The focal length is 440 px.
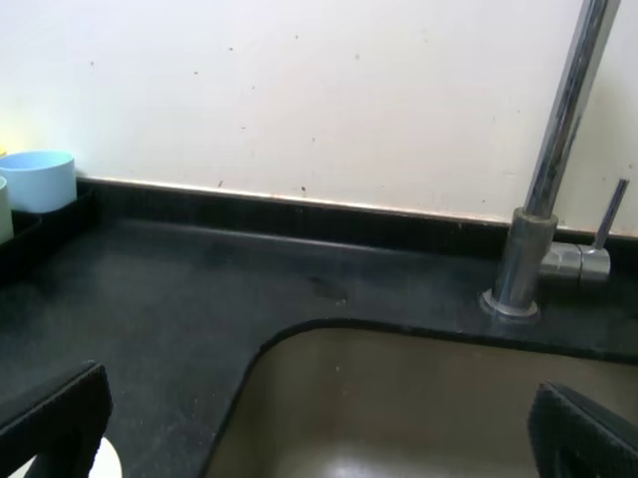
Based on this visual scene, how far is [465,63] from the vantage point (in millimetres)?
425

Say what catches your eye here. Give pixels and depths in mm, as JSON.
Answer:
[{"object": "faucet", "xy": [556, 159], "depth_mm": 344}]

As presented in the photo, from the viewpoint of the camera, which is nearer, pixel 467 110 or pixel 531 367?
pixel 531 367

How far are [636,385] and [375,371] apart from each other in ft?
0.690

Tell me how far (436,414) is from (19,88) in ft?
1.884

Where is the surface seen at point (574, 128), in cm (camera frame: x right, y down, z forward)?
(19.9, -8.6, 33.5)

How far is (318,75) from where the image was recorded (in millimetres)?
450

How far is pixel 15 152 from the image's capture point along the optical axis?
53.8cm

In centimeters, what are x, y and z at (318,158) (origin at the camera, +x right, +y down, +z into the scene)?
(-0.1, -9.0, 48.7)

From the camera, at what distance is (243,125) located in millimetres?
483

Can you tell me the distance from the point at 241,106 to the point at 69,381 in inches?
16.84

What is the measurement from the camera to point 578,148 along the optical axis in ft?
1.453

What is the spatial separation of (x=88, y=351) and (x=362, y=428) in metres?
0.245

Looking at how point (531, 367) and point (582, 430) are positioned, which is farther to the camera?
point (531, 367)

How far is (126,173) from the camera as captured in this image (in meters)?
0.528

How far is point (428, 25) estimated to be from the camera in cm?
41.6

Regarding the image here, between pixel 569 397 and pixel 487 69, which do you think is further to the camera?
pixel 487 69

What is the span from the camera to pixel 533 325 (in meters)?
0.376
